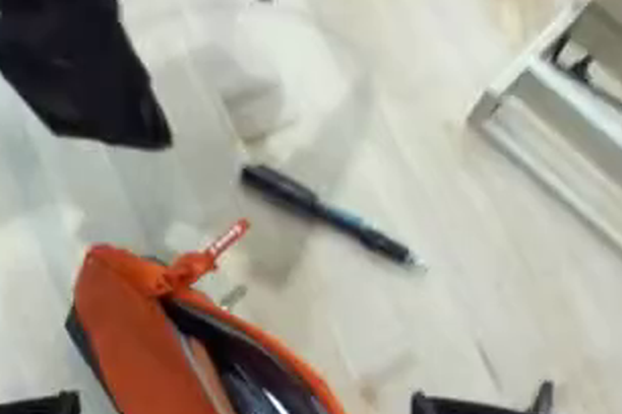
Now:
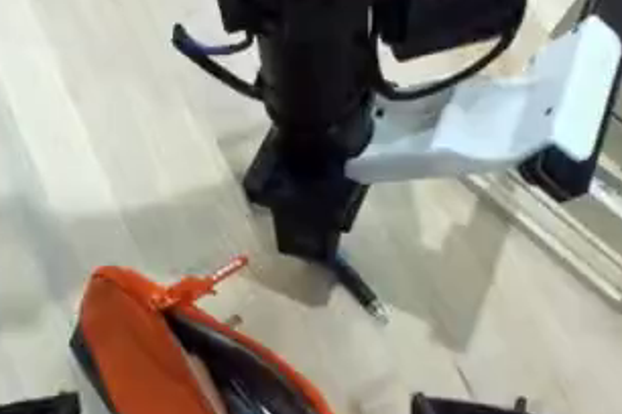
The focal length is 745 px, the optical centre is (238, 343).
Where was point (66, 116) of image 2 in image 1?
hidden
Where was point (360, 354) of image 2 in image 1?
[373, 329]
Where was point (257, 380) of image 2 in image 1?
[260, 366]
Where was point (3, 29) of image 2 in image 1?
out of view
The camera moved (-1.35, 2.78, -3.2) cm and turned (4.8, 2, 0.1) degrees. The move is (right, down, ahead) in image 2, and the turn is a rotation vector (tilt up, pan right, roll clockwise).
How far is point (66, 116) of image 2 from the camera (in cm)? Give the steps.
Match in image 1: hidden, so can't triangulate
Depth: about 57.5 cm
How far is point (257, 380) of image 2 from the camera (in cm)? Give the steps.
Match in image 1: (260, 366)
Lens distortion: small
Corrected for the turn = (260, 366) rotated by (-4.8, -2, -0.1) degrees = (234, 429)
Disparity in y = 429 - 380 = 49 px
Pixels from centre = 429 - 343 = 86 px
Depth = (focal length * move down - pixels from centre * move ahead) / disparity = (745 * 2.78 - 86 * (-3.2)) / 49 = (2071.1 - (-275.2)) / 49 = 2346.3 / 49 = 47.9 cm
